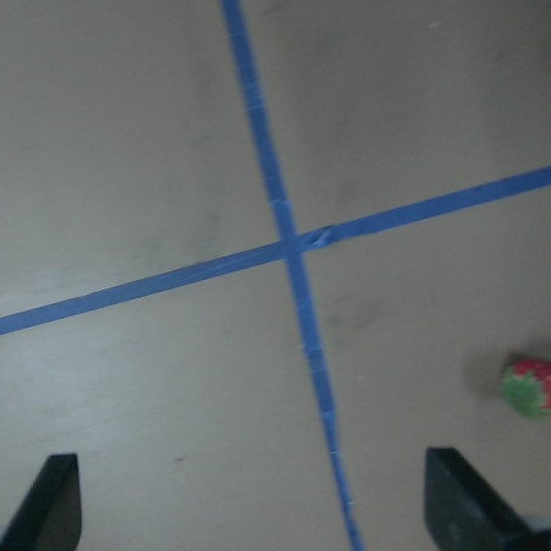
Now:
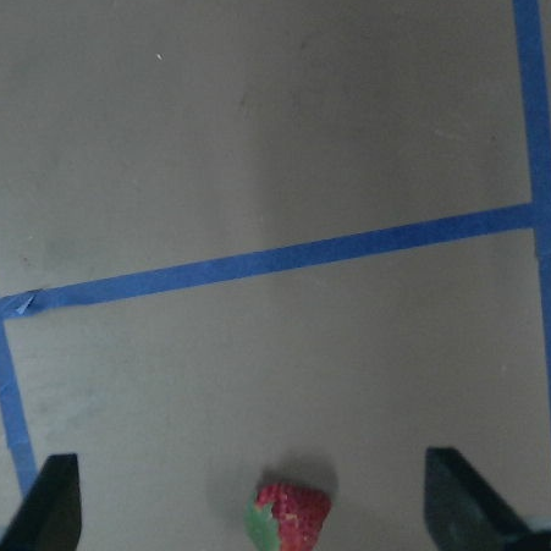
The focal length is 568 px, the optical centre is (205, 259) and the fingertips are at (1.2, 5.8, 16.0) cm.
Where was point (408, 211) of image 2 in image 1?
out of view
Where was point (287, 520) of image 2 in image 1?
[549, 380]
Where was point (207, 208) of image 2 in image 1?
[467, 146]
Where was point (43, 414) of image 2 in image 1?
[333, 325]
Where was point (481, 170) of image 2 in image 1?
out of view
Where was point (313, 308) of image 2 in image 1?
out of view
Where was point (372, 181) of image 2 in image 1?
out of view
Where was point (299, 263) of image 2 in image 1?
[545, 182]
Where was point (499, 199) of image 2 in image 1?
out of view
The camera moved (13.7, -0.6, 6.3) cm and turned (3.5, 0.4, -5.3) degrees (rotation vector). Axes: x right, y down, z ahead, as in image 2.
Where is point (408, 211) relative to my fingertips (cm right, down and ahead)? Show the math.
Same point in image 1: out of view, so can't triangulate
Estimated depth ≈ 23.0 cm
Right of the camera = (x - centre x) · depth / focal length = (408 - 205) · 23.0 / 568 = 8.2 cm
Down from the camera = (y - centre y) · depth / focal length = (211 - 259) · 23.0 / 568 = -1.9 cm
From the fingertips = (right, down, depth) - fingertips = (8.2, -1.9, 23.0) - (1.2, 5.8, 16.0) = (7.0, -7.7, 7.0) cm
If I closed now, would that point be between the fingertips? no
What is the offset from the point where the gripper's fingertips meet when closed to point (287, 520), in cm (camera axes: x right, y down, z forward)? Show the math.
Same point in image 1: (549, 380)
Lens distortion: small
Without the rotation = (549, 380) rotated by (-3.5, -0.4, 5.3) degrees = (535, 448)
Disparity in x = 535 - 287 = 248 px
Pixels from centre = 535 - 205 = 330 px
Depth = (focal length · move right - pixels from centre · move ahead) / disparity = (568 · 13.7 - 330 · 6.3) / 248 = (7781.6 - 2079) / 248 = 5702.6 / 248 = 23.0 cm
Right of the camera = (x - centre x) · depth / focal length = (287 - 205) · 23.0 / 568 = 3.3 cm
Down from the camera = (y - centre y) · depth / focal length = (520 - 259) · 23.0 / 568 = 10.6 cm
From the fingertips = (right, down, depth) - fingertips = (3.3, 10.6, 23.0) - (1.2, 5.8, 16.0) = (2.1, 4.8, 7.0) cm
If I closed now, would that point be between the fingertips? no
